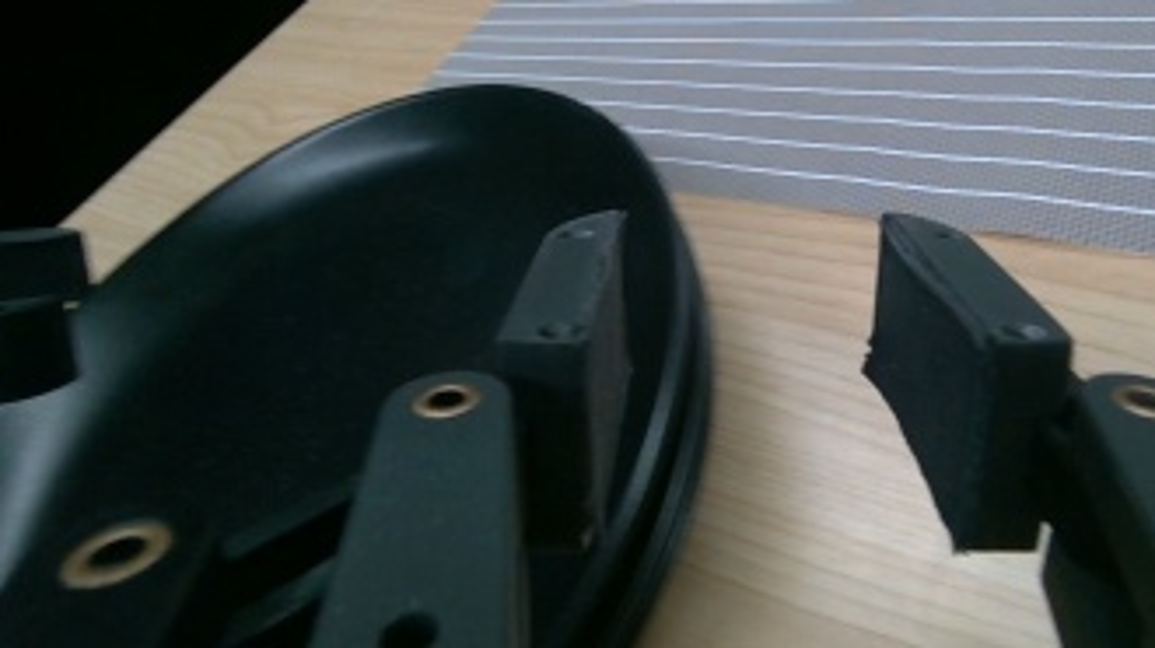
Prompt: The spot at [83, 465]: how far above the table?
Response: 25 mm.

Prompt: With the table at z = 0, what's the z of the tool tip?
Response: 80 mm.

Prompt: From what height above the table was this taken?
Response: 166 mm.

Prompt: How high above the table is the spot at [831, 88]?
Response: 0 mm.

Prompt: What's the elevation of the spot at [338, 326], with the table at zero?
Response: 17 mm.

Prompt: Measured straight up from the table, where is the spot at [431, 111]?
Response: 43 mm.

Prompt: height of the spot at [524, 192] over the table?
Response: 27 mm.

